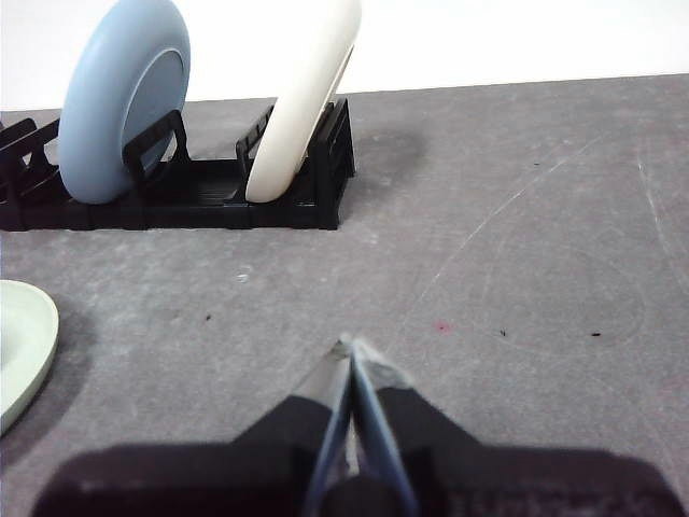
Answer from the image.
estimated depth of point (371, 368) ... 10.9 cm
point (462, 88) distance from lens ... 71.6 cm
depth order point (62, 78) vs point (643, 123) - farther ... point (62, 78)
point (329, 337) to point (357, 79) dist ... 55.3 cm
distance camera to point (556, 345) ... 28.8 cm
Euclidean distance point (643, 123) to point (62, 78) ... 87.1 cm
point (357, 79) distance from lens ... 75.5 cm
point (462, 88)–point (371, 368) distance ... 68.4 cm
